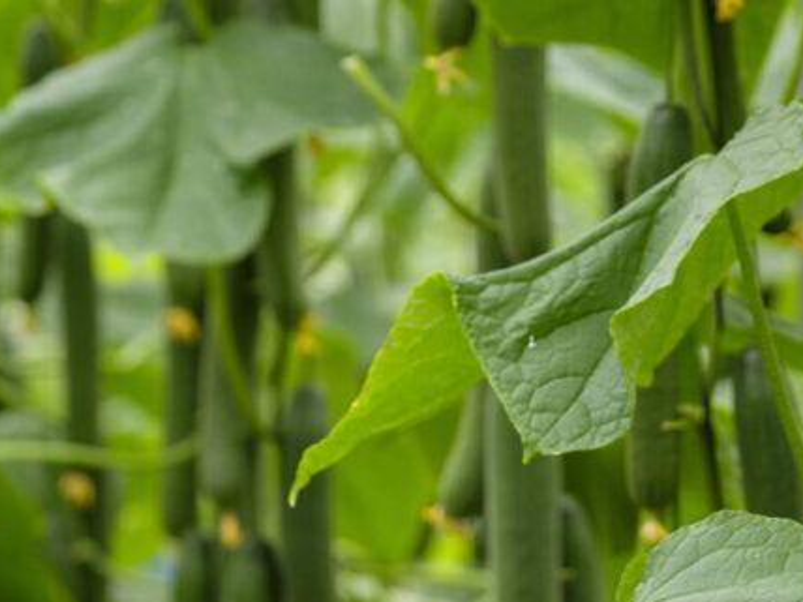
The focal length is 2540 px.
Can you measure the green foliage at (x=169, y=135) to the plant stem at (x=779, y=381) in inches?
Answer: Somewhere around 20.9 inches.
Before I go further, how long is the cucumber at (x=681, y=361) in inches?
Answer: It's 6.0 inches long.
Find which of the plant stem at (x=779, y=381) and the green foliage at (x=169, y=135) lies farther from the camera.
Answer: Looks like the green foliage.
